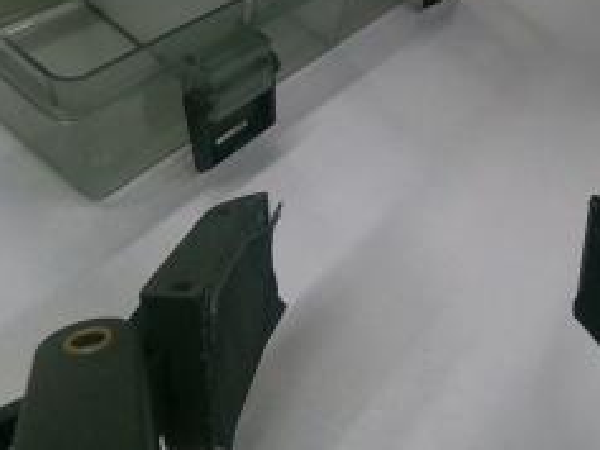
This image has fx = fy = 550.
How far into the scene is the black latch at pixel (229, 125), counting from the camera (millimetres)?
143 millimetres, roughly.

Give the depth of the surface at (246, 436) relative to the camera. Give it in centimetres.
It's about 11.9 centimetres away.

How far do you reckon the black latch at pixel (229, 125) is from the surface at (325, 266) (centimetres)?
They're about 4.4 centimetres apart.

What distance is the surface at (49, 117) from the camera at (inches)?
I'd estimate 4.5 inches.

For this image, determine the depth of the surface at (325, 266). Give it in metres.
I'd estimate 0.144 metres.

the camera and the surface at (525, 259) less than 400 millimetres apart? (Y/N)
Y.

